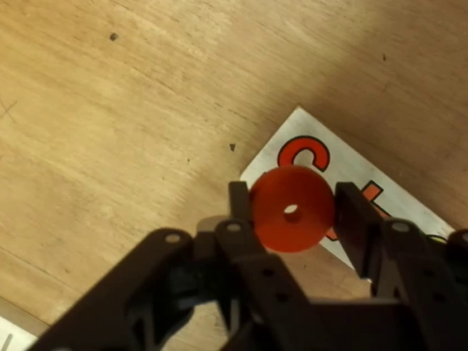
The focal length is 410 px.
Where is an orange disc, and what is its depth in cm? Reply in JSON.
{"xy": [290, 192], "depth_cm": 16.3}
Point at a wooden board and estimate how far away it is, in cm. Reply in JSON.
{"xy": [49, 132], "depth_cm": 25.3}
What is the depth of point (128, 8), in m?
0.228
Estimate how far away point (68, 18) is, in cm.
23.4
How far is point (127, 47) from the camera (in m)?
0.233
